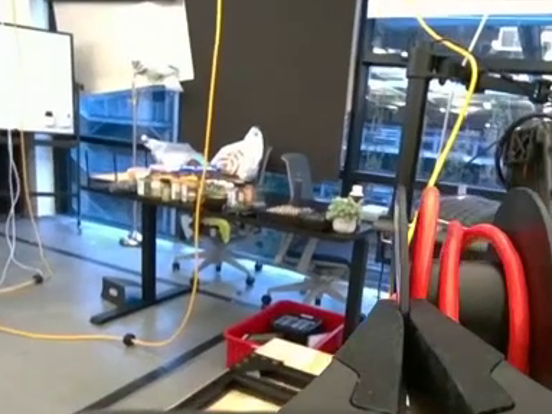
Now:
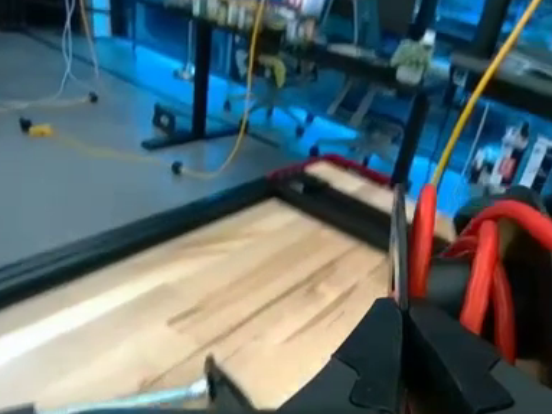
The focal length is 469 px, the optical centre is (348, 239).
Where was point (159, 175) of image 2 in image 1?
[110, 349]
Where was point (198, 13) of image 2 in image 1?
[142, 193]
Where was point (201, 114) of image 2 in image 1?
[150, 281]
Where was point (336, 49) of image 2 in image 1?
[275, 210]
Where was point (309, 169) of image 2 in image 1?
[262, 350]
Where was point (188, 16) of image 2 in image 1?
[133, 197]
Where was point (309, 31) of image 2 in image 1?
[248, 195]
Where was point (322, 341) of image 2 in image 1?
out of view
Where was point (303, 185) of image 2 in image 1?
[259, 370]
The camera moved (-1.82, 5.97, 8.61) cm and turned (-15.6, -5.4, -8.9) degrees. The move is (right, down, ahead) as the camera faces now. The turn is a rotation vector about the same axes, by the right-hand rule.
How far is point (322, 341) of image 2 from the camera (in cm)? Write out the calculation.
In image 1: out of view, so can't triangulate
Depth: about 42.8 cm
